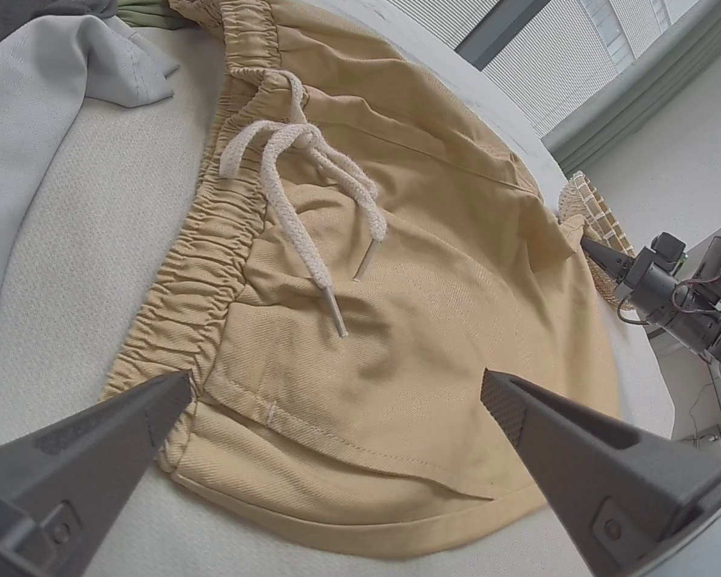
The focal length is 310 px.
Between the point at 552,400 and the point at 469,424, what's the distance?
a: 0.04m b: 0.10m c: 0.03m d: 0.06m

b

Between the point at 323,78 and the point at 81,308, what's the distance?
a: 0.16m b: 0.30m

a

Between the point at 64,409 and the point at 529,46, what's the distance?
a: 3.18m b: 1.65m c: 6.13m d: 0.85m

b

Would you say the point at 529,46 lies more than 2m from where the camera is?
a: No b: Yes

a

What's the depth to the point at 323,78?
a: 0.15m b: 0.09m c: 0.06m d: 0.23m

a

